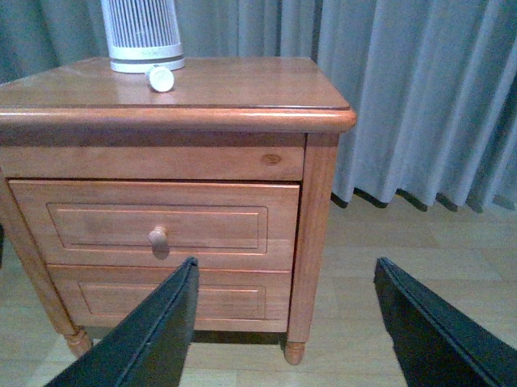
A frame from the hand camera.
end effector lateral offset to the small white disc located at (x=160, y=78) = left by 0.145 meters
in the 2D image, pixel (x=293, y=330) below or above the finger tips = below
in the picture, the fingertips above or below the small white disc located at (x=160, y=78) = below
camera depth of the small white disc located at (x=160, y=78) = 0.442 meters
